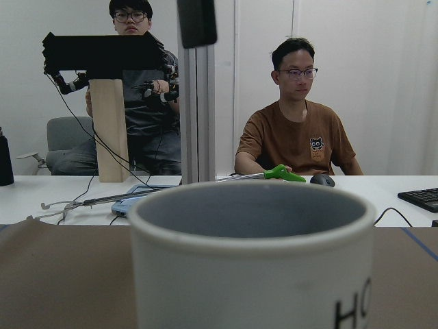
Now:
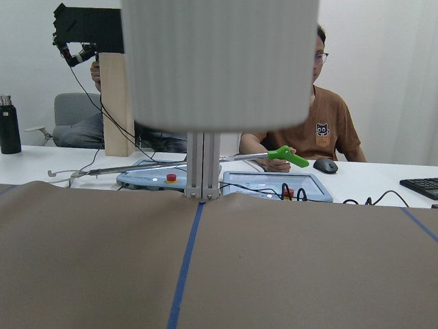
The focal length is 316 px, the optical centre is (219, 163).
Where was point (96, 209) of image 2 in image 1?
[90, 248]
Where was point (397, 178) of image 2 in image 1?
[395, 191]
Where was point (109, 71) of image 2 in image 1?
[100, 98]
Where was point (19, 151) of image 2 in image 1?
[11, 182]
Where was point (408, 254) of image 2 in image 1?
[415, 282]
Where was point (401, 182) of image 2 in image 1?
[399, 195]
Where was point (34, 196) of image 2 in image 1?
[26, 237]
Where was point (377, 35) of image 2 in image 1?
[364, 47]
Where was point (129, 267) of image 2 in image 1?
[127, 316]
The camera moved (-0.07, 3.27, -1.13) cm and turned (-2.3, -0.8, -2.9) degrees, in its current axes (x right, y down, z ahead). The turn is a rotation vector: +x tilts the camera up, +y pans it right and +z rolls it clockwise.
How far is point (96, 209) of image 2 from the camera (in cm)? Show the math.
Same point in image 1: (90, 248)
Lens distortion: small
With the camera's turn undone = (90, 248) rotated by (2.3, 0.8, 2.9) degrees = (93, 228)
Parallax in y = 228 - 209 = 19 px
Pixels from centre = 228 - 163 = 65 px
Depth = (focal length * move down - pixels from centre * move ahead) / parallax = (316 * 3.27 - 65 * (-1.13)) / 19 = (1033.32 - (-73.45)) / 19 = 1106.77 / 19 = 58.3 cm
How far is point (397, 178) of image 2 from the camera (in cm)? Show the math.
Same point in image 1: (395, 191)
Lens distortion: small
With the camera's turn undone = (395, 191) rotated by (2.3, 0.8, 2.9) degrees = (399, 187)
Parallax in y = 187 - 178 = 9 px, too small to triangulate
Depth ≈ 114.2 cm
